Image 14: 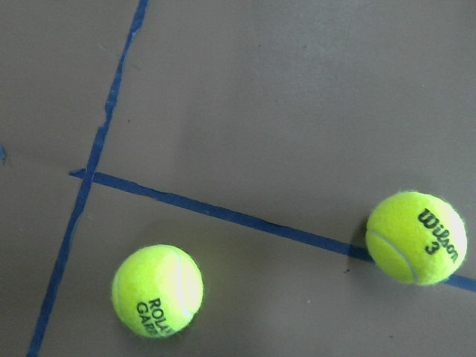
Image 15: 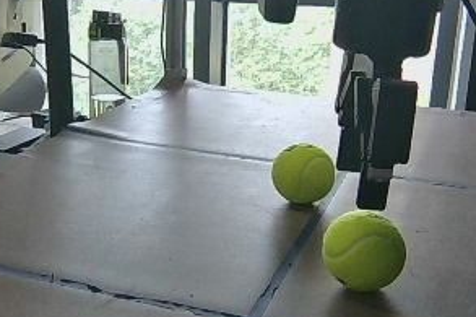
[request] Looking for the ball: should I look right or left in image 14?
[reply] Left.
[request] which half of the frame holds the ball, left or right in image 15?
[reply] Right.
